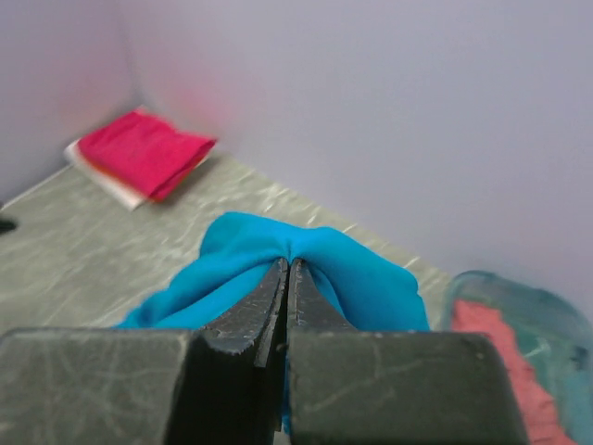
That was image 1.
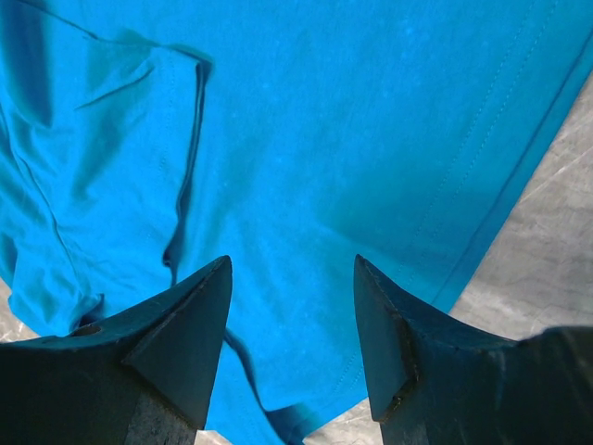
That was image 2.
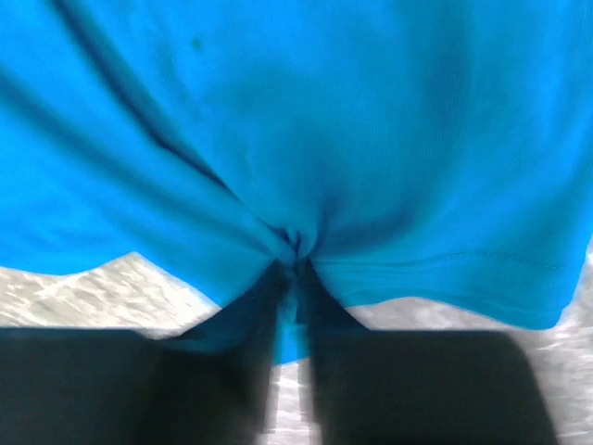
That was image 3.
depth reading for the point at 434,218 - 127 millimetres
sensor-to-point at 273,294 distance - 105 millimetres
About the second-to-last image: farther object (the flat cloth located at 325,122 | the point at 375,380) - the flat cloth located at 325,122
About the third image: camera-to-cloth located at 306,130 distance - 112 millimetres
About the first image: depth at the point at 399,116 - 600 millimetres
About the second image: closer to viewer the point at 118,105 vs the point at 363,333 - the point at 363,333
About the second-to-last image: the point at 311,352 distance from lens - 217 millimetres
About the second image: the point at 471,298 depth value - 165 millimetres
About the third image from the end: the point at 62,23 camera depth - 739 millimetres
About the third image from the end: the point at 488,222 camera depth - 632 millimetres
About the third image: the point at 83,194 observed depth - 123 millimetres
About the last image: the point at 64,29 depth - 94 millimetres
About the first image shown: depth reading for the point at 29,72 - 729 millimetres
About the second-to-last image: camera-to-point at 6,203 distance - 279 millimetres
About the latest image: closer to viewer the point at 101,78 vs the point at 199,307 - the point at 101,78
